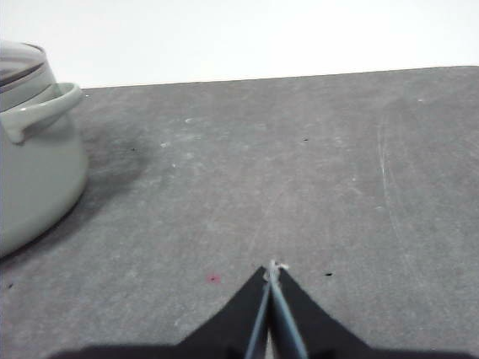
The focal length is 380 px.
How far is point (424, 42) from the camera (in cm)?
69.9
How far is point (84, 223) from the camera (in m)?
0.36
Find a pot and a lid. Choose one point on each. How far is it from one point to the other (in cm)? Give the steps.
Pot: pixel (44, 162), depth: about 31.8 cm
Lid: pixel (30, 59), depth: about 35.4 cm
Offset across the image: about 10.6 cm
Depth offset = 35.4 - 31.8 = 3.6 cm
Straight-line distance = sqrt(offset across the image^2 + depth offset^2) = sqrt(10.6^2 + 3.6^2) = 11.2 cm
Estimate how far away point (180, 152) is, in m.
0.48
